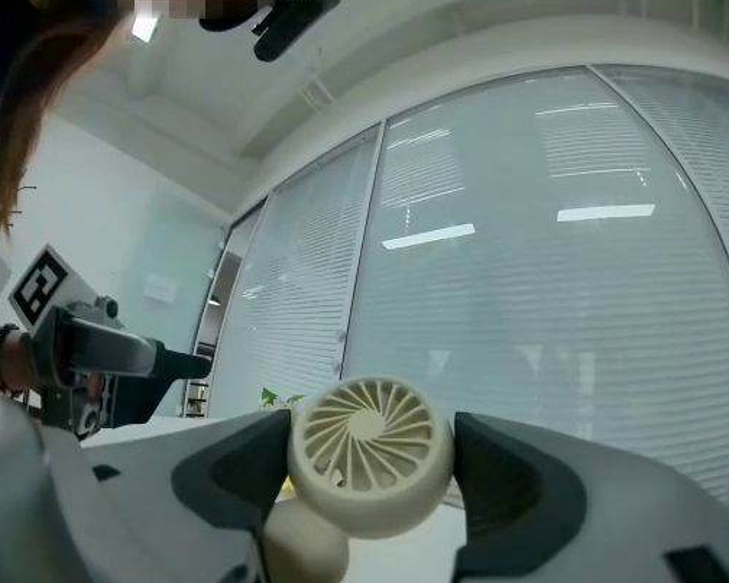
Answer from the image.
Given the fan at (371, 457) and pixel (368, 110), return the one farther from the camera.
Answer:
I think pixel (368, 110).
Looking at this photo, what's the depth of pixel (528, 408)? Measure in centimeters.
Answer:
I'd say 33 centimeters.
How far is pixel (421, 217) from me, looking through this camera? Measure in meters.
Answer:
Maybe 0.68 meters.
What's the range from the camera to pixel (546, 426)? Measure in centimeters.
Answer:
I'd say 30 centimeters.
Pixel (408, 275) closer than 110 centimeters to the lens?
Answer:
Yep
